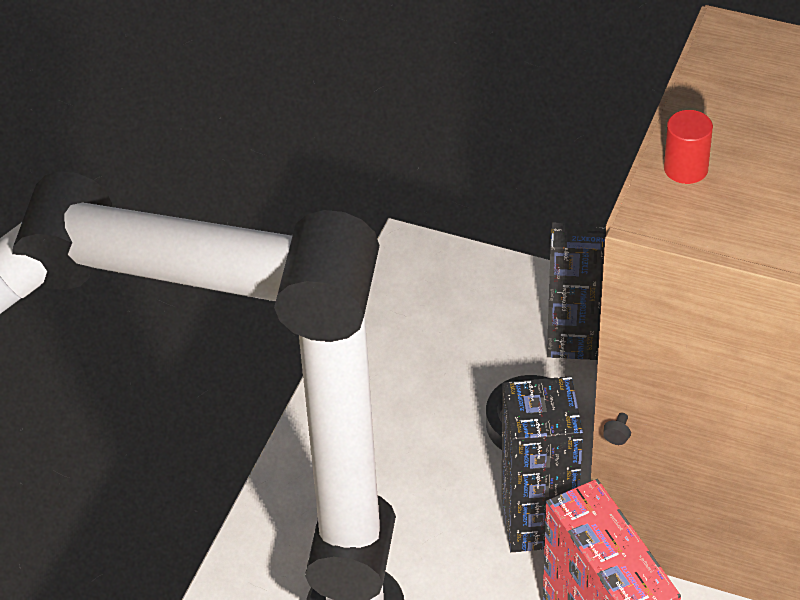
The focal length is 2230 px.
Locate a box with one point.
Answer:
(575, 290)

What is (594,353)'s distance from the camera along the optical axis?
2.553 meters

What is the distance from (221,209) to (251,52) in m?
0.399

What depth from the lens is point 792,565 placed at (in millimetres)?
2266

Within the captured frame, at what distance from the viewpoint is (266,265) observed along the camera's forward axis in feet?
6.379

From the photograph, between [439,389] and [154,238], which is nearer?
[154,238]

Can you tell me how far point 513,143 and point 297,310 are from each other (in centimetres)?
199.9

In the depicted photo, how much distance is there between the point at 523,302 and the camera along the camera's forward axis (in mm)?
2625

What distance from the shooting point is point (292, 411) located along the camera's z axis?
252.4 centimetres

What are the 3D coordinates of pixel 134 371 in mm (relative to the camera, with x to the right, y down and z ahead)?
(-422, 114, 3546)

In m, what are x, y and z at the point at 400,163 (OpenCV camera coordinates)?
(0.001, -0.235, 3.845)

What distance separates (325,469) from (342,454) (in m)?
0.032

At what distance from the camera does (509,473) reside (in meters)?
2.306

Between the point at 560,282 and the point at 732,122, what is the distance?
41.0cm

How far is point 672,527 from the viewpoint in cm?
229.3

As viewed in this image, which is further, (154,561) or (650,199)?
(154,561)

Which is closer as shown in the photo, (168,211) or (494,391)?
(494,391)

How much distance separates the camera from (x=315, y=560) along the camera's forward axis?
218.9 cm
